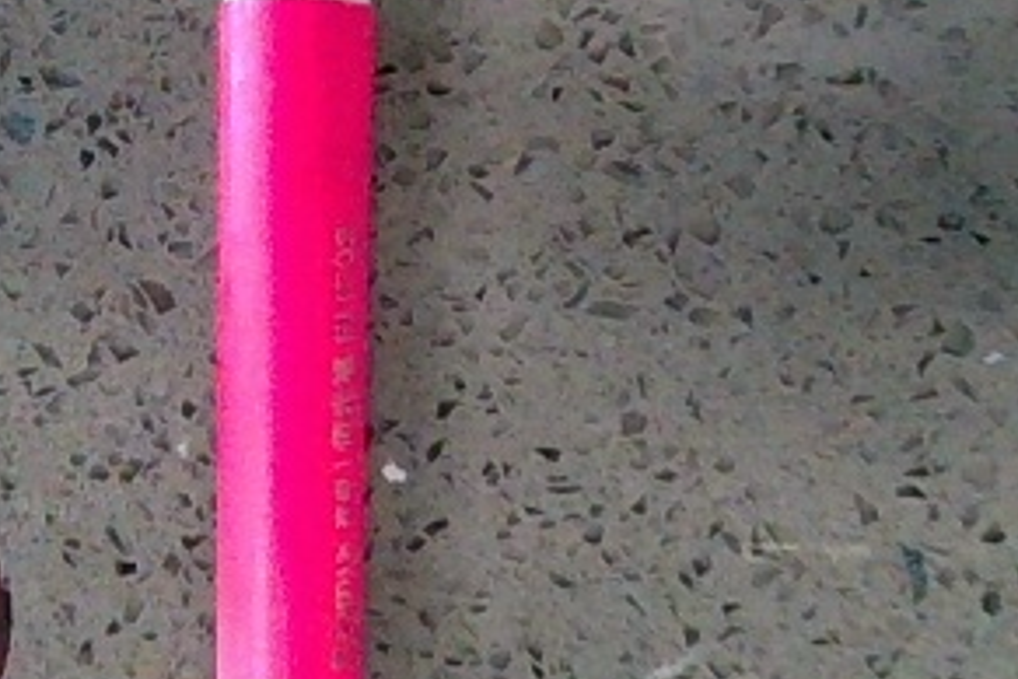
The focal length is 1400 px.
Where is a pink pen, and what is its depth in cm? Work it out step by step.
Pixel: (299, 15)
Edge pixels: (218, 505), (365, 505)
Apparent size = 365 - 218 = 147 px
Physical size ≈ 1.5 cm
Distance from the camera = focal length * physical size / apparent size = 1400 * 1.5 / 147 = 14.3 cm
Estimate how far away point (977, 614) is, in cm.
14.6
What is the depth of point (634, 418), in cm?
15.1
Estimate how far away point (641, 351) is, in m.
0.151
